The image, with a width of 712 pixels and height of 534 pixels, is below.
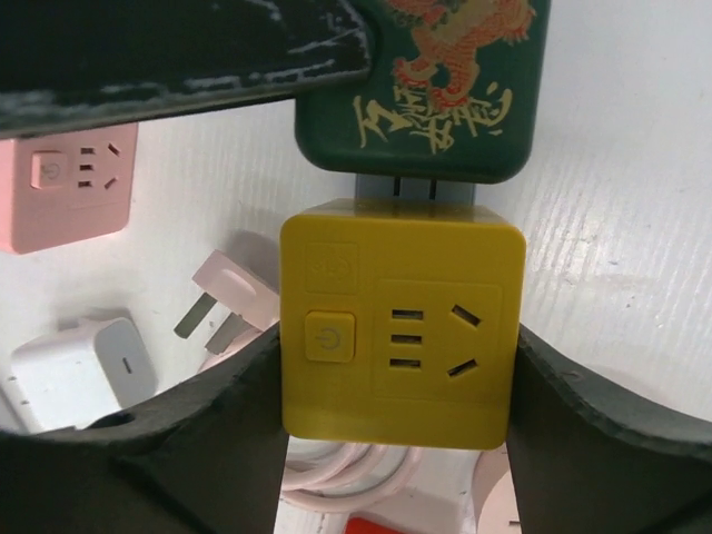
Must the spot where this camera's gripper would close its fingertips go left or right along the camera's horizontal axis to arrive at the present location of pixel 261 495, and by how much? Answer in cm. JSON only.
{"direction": "left", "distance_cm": 3.3}

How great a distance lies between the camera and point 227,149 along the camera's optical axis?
0.208 m

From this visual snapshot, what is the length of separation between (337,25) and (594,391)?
3.34 inches

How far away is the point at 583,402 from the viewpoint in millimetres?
81

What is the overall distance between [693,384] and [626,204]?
0.084m

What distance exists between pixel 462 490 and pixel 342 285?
0.162m

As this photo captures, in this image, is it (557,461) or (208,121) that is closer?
(557,461)

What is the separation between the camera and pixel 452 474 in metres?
0.226

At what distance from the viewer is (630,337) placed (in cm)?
19.5

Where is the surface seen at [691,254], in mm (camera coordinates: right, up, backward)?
(134, 5, -182)

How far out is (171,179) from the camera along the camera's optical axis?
21.6 cm

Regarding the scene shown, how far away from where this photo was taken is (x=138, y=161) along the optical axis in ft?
0.712

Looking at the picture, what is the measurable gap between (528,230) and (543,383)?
0.357 ft

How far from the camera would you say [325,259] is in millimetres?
112

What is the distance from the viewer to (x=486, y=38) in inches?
3.88

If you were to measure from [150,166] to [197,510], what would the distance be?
17.3 centimetres

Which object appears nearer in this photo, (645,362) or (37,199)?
(37,199)

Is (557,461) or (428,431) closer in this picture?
(557,461)

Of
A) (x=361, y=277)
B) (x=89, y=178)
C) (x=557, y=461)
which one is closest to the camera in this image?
(x=557, y=461)

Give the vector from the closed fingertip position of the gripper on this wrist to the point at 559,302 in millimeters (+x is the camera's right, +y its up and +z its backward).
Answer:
(72, 2, -48)

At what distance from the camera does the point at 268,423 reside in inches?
4.49

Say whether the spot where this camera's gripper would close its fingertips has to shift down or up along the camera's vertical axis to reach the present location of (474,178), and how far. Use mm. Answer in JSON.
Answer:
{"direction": "up", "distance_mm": 37}

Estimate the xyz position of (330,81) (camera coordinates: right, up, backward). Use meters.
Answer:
(-0.005, 0.037, -0.096)

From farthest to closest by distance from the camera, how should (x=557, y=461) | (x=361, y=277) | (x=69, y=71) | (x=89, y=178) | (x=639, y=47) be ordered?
(x=89, y=178) → (x=639, y=47) → (x=361, y=277) → (x=557, y=461) → (x=69, y=71)

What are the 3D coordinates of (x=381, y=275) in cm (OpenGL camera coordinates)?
(0.6, -0.2, -11.1)

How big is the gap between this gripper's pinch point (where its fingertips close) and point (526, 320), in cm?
8.0
